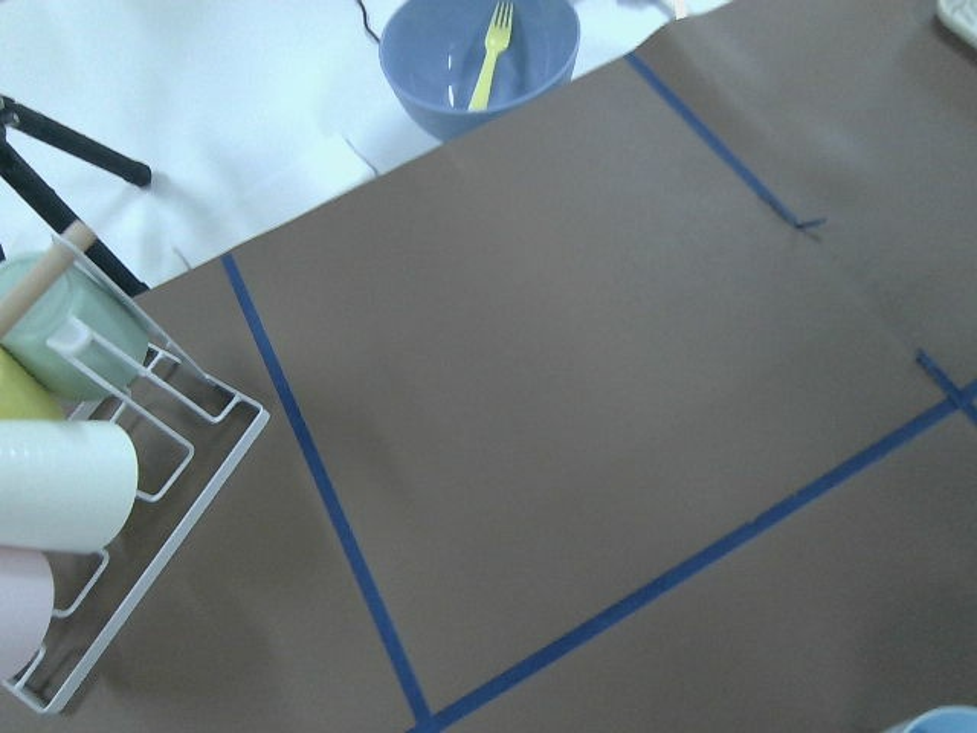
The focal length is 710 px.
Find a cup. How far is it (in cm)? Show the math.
Location: (69, 477)
Endpoints: (69, 422), (69, 552)
Size in the image = 552 - 422 = 130 px
Actual size ≈ 7.0 cm
Distance = focal length × actual size / size in the image = 710 × 7.0 / 130 = 38.2 cm
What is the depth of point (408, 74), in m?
0.731
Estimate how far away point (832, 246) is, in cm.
54.0
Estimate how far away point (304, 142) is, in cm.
79.6
